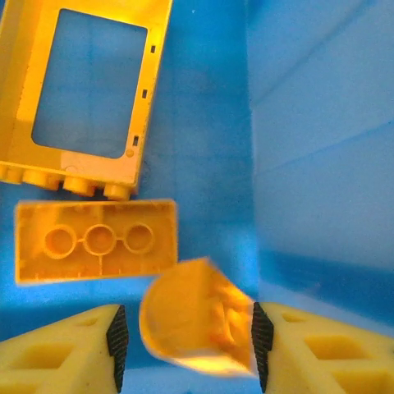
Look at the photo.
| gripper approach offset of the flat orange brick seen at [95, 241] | 4.6 centimeters |
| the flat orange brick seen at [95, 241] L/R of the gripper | Left |
